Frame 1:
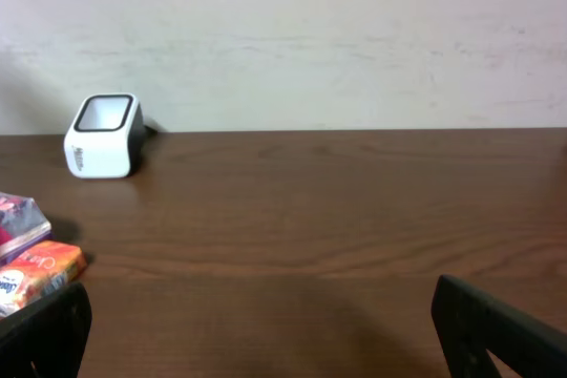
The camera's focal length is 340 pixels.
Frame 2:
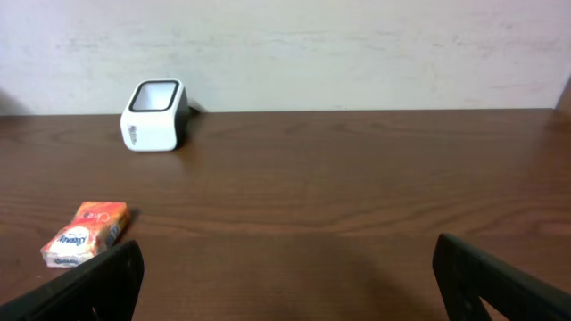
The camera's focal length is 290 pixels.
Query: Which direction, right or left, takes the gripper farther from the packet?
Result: Right.
